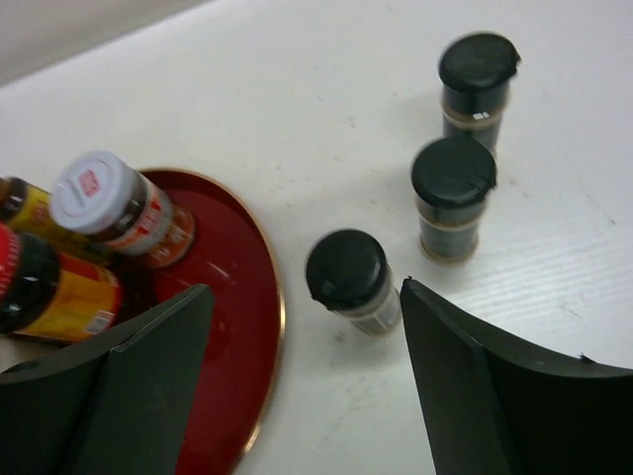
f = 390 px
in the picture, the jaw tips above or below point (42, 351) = above
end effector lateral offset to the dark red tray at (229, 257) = left by 69mm
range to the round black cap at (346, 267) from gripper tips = 44mm
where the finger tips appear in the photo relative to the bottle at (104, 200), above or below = below
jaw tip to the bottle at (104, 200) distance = 185mm
